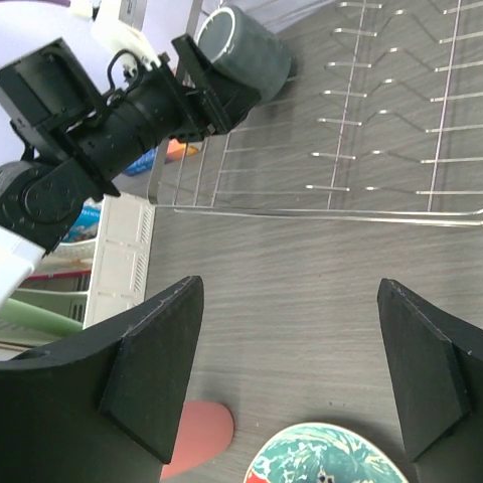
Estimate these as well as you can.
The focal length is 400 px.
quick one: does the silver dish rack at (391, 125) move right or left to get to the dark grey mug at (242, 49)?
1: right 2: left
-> 2
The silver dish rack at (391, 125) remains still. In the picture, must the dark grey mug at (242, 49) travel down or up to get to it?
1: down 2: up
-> 1
